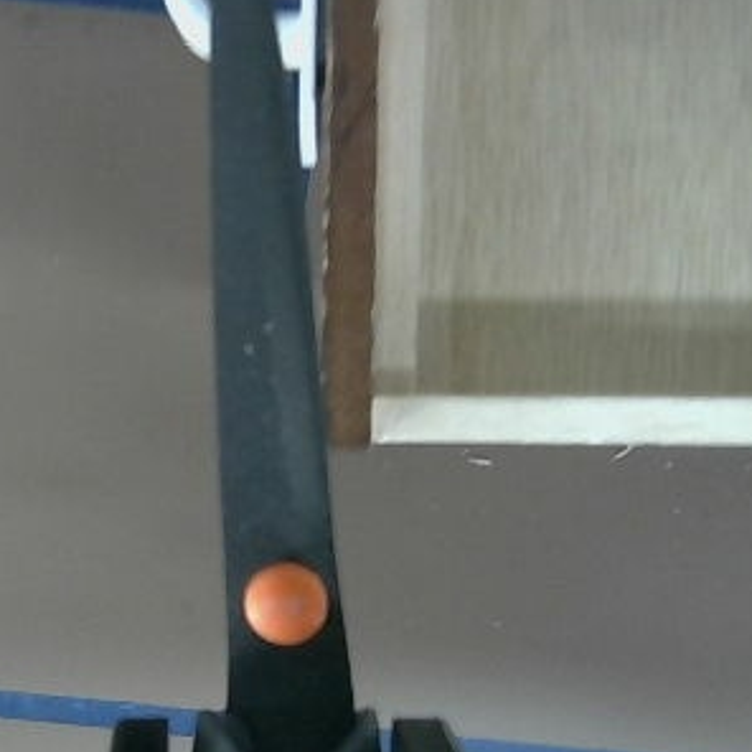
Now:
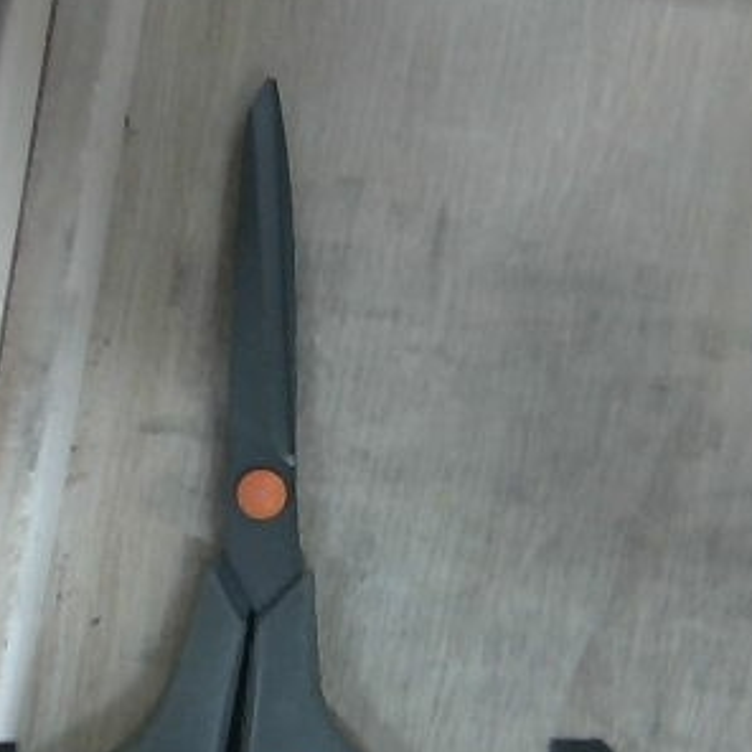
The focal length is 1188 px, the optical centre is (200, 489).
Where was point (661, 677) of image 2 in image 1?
out of view
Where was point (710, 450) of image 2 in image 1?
out of view
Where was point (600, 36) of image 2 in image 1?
out of view
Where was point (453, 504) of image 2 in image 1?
out of view
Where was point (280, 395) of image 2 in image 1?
out of view
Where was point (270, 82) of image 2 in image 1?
out of view
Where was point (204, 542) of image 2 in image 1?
out of view
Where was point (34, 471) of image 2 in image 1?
out of view
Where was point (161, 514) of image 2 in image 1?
out of view
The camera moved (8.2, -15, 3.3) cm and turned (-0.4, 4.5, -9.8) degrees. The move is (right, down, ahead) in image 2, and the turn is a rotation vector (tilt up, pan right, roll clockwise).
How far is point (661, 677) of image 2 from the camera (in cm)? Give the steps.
In image 1: out of view, so can't triangulate
Depth ≈ 23.9 cm
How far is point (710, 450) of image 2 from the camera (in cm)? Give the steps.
In image 1: out of view, so can't triangulate
Depth ≈ 23.4 cm
